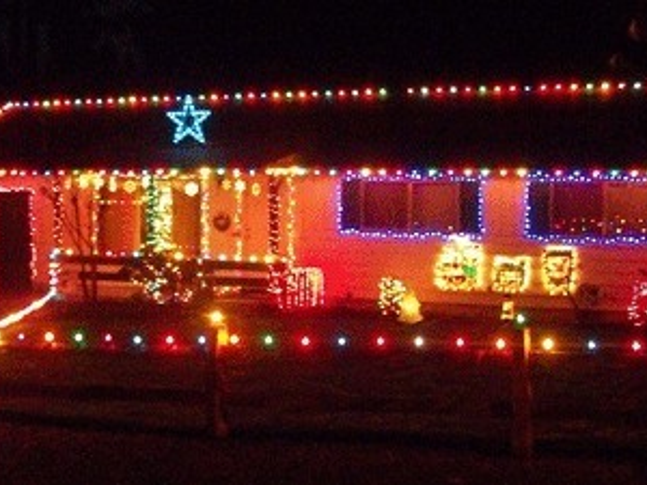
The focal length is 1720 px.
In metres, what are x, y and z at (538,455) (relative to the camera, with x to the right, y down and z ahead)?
(1.53, 1.52, 12.43)

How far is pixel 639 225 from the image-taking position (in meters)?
22.4

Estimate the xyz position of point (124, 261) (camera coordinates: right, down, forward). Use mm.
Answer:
(-2926, 285, 25199)

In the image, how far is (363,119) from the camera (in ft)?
81.9

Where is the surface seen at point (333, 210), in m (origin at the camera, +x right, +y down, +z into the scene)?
(0.13, -0.45, 24.21)

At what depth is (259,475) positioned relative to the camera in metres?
11.7

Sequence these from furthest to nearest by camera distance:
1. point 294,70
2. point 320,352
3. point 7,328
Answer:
1. point 294,70
2. point 7,328
3. point 320,352

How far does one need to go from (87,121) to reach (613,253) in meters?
9.35

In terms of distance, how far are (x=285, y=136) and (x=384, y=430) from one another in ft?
38.9

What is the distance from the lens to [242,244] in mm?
25183

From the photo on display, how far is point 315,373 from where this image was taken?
17.6 metres

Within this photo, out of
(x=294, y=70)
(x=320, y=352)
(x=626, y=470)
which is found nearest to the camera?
(x=626, y=470)

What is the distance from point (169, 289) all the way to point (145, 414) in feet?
31.8

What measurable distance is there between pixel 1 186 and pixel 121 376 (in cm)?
977

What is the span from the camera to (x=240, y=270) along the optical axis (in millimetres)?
24556

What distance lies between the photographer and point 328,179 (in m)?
24.2

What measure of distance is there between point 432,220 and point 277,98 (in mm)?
3728

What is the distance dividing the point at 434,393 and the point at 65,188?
1137 centimetres

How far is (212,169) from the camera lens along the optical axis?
24.2 metres

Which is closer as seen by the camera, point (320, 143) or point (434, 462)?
point (434, 462)

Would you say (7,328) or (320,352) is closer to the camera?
(320,352)

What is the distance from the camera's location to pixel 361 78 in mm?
30154

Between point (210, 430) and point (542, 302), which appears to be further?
point (542, 302)
